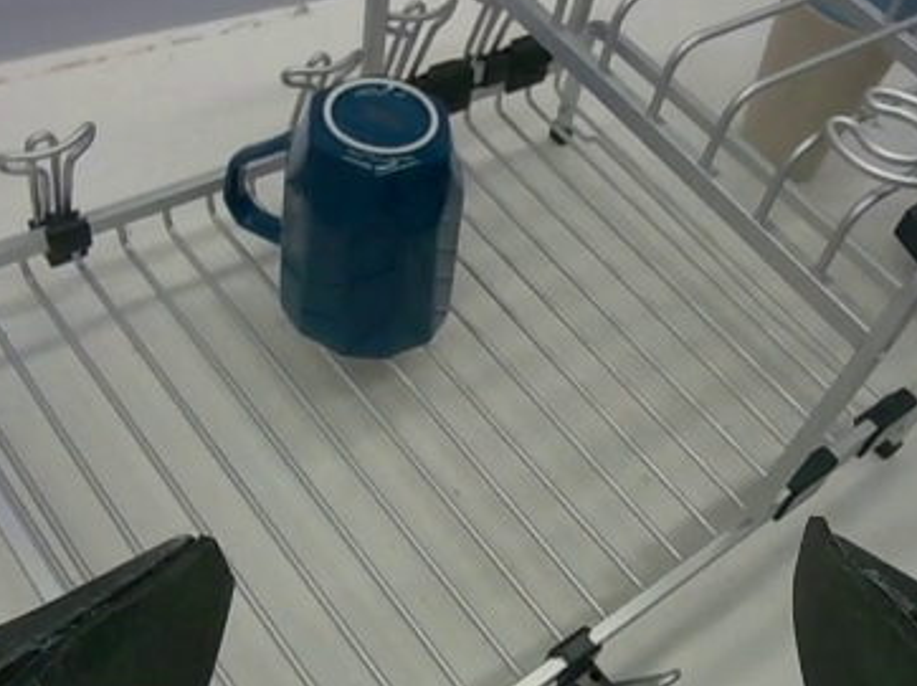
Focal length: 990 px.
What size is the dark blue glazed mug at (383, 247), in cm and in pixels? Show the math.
True span ~ 12.1 cm
Opposite edges: (307, 106), (432, 335)
Span in the image = sqrt((432 - 307)**2 + (335 - 106)**2) = 261 px
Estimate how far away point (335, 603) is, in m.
0.447
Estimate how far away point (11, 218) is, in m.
0.531
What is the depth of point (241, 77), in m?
0.635
